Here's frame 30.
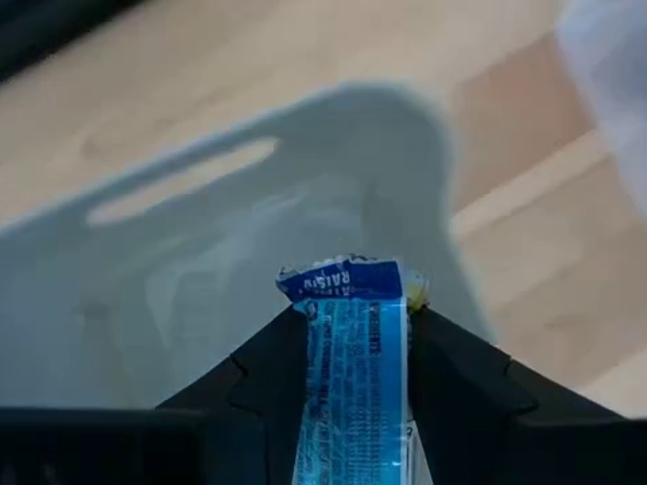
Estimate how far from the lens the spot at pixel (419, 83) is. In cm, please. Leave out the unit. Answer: 19
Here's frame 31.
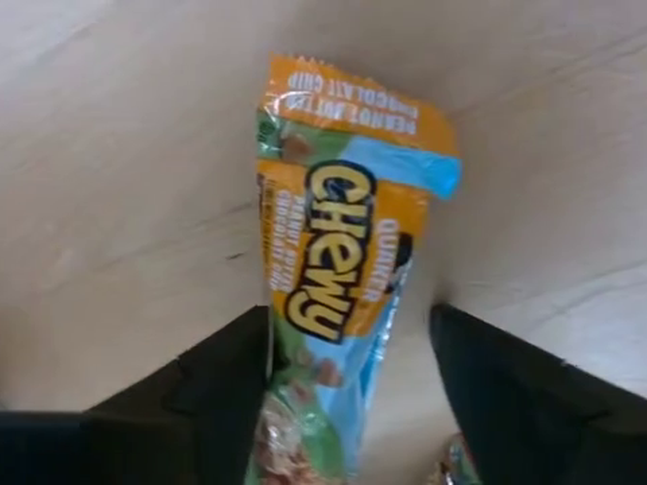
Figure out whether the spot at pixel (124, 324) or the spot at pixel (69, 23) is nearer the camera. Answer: spot at pixel (69, 23)
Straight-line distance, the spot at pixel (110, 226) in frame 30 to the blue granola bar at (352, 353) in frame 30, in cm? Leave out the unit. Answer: 13
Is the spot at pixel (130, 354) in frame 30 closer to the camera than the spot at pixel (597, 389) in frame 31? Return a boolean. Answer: False
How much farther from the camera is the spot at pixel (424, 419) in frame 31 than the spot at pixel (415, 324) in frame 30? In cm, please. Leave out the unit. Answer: 2
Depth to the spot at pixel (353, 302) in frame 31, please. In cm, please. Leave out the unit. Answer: 8
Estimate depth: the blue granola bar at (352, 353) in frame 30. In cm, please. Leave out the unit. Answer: 9
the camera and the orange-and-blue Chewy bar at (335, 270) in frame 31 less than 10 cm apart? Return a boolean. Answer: True
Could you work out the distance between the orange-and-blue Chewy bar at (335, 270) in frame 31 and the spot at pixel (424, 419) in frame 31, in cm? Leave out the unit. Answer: 6
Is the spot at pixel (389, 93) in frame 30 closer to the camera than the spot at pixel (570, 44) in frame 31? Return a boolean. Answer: False
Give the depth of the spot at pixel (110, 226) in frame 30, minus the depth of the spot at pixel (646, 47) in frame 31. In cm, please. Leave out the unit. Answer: 10
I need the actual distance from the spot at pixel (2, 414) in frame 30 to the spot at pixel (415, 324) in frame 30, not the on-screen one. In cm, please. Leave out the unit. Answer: 7
